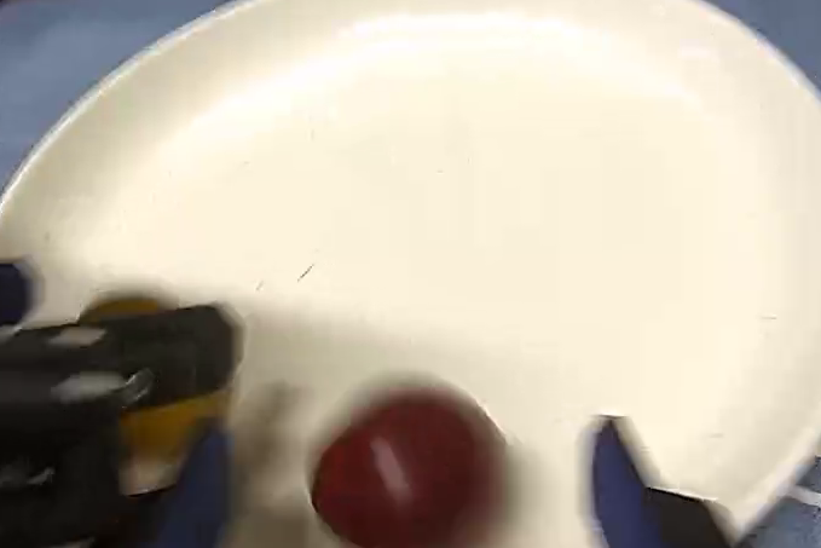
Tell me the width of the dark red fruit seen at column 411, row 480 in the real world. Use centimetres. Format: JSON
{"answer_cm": 3.6}

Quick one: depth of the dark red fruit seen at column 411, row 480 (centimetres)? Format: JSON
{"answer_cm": 13.0}

